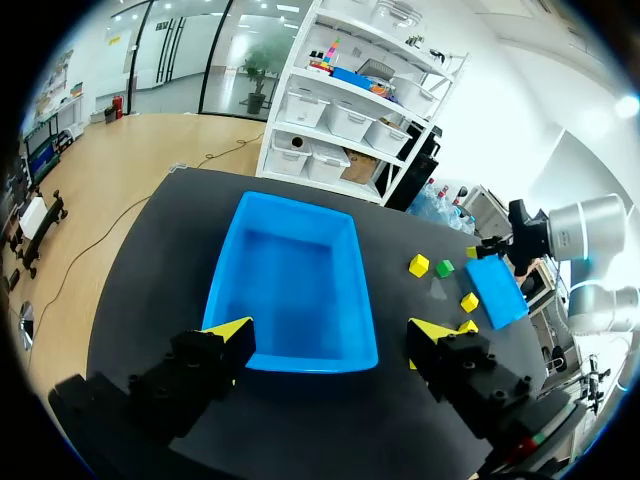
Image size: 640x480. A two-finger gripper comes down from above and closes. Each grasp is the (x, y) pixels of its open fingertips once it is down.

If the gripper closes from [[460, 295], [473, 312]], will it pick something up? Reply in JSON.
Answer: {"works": true}

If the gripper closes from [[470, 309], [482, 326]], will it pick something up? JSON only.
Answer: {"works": false, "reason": "finger_hits_object"}

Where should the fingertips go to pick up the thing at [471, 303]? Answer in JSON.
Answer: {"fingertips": [[461, 295], [471, 314]]}

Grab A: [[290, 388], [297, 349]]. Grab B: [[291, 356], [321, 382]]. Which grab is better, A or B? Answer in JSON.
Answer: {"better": "A", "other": "off_balance"}

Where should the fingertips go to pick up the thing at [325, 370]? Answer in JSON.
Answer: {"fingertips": [[213, 262], [239, 268]]}

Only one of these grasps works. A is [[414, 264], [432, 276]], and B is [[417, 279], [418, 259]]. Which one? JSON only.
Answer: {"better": "B", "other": "finger_hits_object"}

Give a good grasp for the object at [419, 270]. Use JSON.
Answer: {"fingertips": [[402, 258], [429, 274]]}

